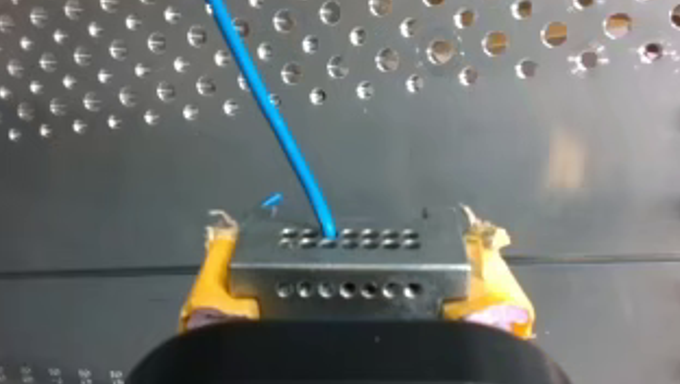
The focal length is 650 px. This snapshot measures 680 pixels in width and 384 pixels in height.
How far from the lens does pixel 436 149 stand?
24.8 cm

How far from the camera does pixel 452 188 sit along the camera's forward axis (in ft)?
0.819

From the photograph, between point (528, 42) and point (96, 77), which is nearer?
point (528, 42)

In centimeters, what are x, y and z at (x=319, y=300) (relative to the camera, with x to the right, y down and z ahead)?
(-0.4, 2.0, 11.9)

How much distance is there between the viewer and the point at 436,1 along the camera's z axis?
240 millimetres

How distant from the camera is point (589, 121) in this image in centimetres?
22.8

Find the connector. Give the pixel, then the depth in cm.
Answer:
(351,269), 11.6 cm

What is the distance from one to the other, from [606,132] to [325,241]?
143 millimetres

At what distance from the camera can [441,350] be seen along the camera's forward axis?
82 millimetres

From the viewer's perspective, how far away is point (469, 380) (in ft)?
0.254

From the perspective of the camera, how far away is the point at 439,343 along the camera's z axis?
0.083 metres

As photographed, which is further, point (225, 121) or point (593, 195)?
point (225, 121)

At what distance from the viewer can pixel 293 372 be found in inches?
3.12

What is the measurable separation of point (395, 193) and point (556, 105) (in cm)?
6.8

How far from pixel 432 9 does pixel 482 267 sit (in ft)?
0.461

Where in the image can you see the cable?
(256,86)

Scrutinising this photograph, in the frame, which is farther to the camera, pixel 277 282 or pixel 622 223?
pixel 622 223

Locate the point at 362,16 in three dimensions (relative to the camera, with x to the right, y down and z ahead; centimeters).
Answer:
(0.9, -6.6, 24.8)

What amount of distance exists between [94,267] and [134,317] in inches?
1.23
